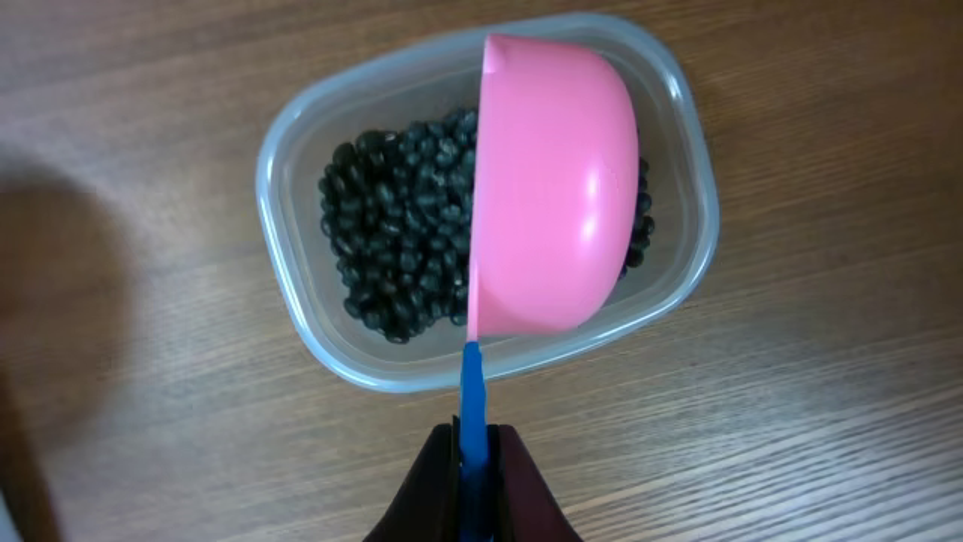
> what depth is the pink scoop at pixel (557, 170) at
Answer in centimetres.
9.4 cm
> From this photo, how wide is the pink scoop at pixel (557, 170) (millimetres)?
32 mm
